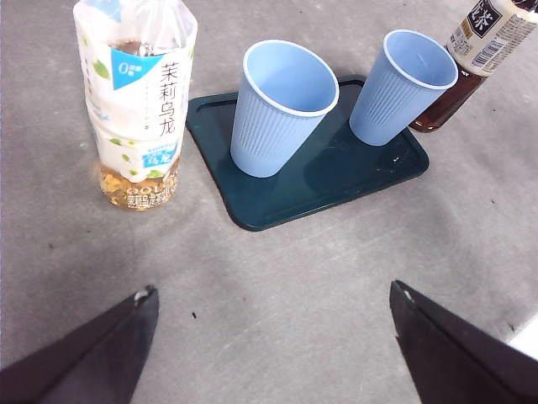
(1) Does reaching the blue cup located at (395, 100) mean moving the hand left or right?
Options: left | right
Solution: right
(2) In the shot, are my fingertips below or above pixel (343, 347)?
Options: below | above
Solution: above
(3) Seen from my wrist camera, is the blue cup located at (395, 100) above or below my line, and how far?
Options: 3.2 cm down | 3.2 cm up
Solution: 3.2 cm up
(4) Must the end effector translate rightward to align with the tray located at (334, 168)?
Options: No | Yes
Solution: Yes
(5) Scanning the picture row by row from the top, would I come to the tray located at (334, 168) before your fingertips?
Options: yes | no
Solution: yes
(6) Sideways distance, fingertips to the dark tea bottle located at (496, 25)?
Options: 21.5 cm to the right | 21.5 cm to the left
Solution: 21.5 cm to the right
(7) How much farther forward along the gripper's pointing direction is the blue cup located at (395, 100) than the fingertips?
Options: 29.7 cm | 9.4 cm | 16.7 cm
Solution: 29.7 cm
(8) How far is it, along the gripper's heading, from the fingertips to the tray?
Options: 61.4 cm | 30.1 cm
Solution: 30.1 cm
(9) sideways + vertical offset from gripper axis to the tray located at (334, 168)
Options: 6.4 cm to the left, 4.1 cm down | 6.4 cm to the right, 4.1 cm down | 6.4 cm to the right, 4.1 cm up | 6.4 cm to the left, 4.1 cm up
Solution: 6.4 cm to the right, 4.1 cm down
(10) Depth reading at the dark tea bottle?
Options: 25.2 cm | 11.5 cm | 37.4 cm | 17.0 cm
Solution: 37.4 cm
